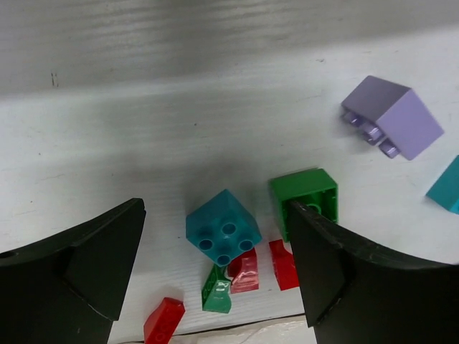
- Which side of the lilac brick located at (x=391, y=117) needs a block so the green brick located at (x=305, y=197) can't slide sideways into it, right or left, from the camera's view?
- left
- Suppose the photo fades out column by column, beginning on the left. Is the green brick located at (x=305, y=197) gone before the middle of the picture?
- no
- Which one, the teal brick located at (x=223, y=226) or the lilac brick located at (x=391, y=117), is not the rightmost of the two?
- the teal brick
